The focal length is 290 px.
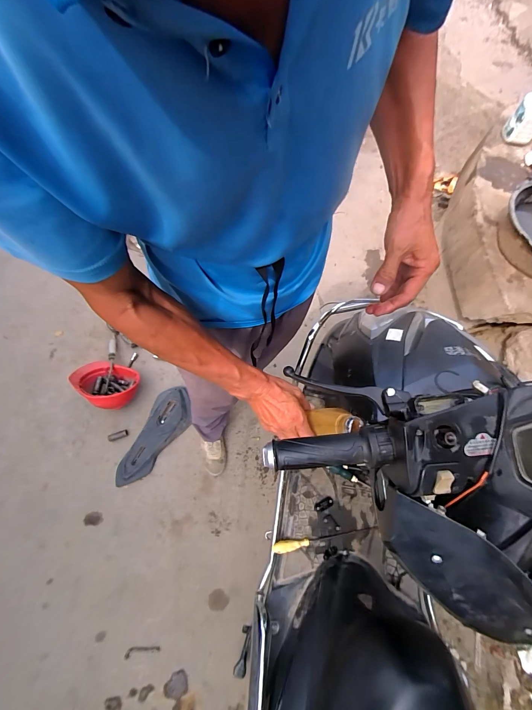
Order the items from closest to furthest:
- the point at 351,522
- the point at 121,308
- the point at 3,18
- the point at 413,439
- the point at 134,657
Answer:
the point at 3,18 < the point at 413,439 < the point at 121,308 < the point at 351,522 < the point at 134,657

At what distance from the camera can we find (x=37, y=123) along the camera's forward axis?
177 millimetres

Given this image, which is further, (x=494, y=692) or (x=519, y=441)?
(x=494, y=692)

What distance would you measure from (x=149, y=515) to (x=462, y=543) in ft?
3.65

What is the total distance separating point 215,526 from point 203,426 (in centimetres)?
39.6

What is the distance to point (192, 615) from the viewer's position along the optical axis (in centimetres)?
101.9

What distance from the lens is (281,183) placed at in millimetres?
268

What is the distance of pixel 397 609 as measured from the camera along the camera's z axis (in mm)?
735

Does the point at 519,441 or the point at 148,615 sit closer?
the point at 519,441

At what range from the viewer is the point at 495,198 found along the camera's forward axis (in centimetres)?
126.9

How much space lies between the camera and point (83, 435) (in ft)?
4.00

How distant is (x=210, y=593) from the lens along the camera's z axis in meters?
1.05

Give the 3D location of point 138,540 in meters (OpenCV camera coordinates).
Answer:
(-0.476, 0.689, 1.054)

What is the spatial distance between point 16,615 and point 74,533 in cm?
34.9

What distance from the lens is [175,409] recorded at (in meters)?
1.24

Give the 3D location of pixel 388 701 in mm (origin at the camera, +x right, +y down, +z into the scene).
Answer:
(192, 548, 454)

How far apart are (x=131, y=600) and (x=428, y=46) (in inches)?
59.32

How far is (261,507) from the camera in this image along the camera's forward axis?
45.59 inches

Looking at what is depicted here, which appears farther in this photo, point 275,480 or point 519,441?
point 275,480

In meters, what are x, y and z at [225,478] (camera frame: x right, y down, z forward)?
(-0.170, 0.515, 1.188)

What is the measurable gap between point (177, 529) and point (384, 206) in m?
2.05

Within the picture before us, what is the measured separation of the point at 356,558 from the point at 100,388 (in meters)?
1.18

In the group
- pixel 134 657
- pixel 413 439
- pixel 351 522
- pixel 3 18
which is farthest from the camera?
pixel 134 657
